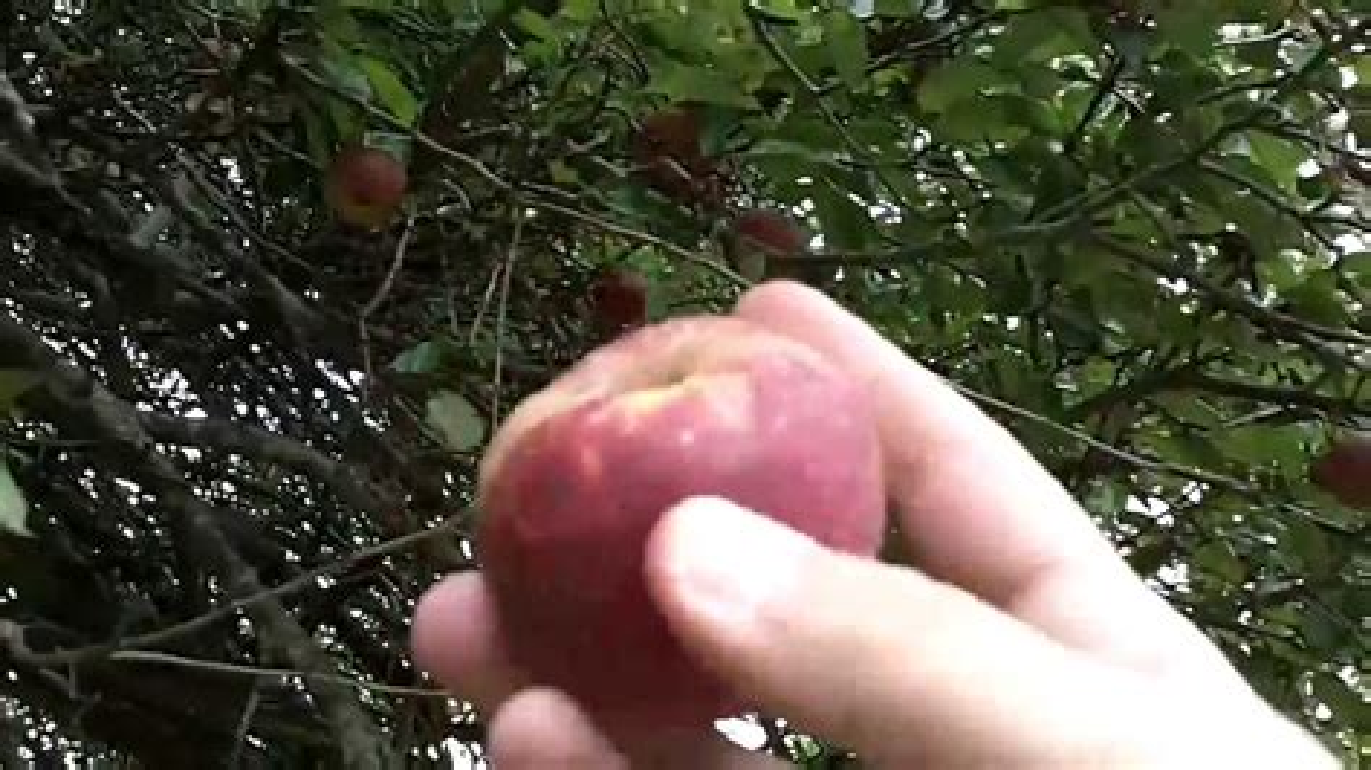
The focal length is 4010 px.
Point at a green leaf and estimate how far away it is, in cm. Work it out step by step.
Pixel: (955, 82)
Edges: (921, 99), (996, 70)
Size in pixels = √((996 - 921)² + (99 - 70)²) = 80 px
Actual size ≈ 4.3 cm
Distance from the camera = focal length × actual size / size in pixels = 4010 × 4.3 / 80 = 215.5 cm
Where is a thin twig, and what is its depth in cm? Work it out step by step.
Pixel: (244, 603)
Edges: (24, 661), (464, 516)
Size in pixels = √((464 - 24)² + (661 - 516)²) = 463 px
Actual size ≈ 22.1 cm
Distance from the camera = focal length × actual size / size in pixels = 4010 × 22.1 / 463 = 191.4 cm
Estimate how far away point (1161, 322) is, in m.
2.225
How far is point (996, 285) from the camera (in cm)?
221.5
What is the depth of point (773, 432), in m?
1.370
